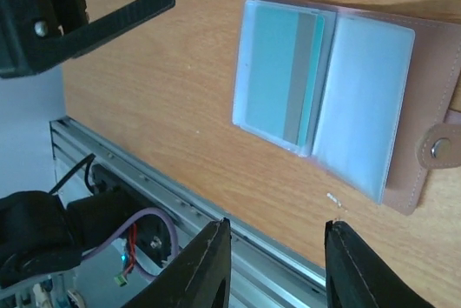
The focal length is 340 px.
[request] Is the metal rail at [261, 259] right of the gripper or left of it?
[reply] Left
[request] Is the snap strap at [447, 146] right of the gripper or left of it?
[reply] Right
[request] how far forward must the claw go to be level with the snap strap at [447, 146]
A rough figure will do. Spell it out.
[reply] Fifty-six millimetres
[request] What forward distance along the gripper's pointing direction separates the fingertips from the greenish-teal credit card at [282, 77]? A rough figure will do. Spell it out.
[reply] One hundred forty-five millimetres
